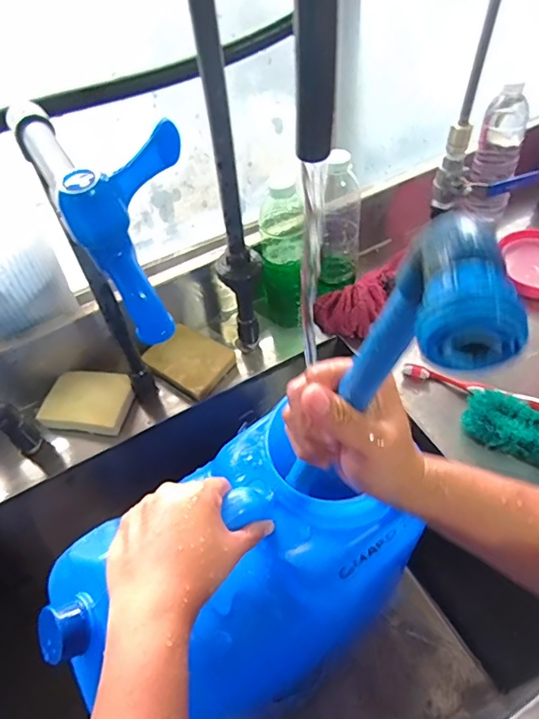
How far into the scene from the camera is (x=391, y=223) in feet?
2.532

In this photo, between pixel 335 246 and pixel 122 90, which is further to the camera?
pixel 335 246

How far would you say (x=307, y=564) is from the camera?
394mm

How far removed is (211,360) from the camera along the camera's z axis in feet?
2.102

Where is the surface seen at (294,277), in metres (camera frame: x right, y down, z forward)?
(0.033, -0.108, 0.664)

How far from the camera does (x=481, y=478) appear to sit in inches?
12.97

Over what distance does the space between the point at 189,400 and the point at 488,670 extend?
0.584 metres

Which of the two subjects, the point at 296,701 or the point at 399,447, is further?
the point at 296,701

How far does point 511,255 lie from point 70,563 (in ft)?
2.249

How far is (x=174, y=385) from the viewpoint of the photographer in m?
0.633

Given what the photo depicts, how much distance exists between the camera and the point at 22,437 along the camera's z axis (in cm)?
58.0

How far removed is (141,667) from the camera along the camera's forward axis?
27.9 cm

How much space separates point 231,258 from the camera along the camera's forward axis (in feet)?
1.811

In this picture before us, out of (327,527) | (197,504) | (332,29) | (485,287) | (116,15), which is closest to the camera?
(485,287)

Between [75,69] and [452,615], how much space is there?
89.4 centimetres

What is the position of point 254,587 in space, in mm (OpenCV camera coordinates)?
(-12, 184, 405)

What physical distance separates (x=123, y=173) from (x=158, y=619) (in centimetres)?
25.1

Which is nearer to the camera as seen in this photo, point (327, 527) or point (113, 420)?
point (327, 527)

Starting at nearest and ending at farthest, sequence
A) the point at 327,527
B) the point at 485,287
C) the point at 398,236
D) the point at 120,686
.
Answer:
the point at 485,287 → the point at 120,686 → the point at 327,527 → the point at 398,236

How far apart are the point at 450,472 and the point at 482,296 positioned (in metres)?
0.187

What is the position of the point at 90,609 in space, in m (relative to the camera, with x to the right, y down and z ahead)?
(-0.128, 0.179, 0.359)

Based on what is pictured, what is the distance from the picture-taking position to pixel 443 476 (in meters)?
0.320

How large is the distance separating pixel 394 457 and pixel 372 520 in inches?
4.77
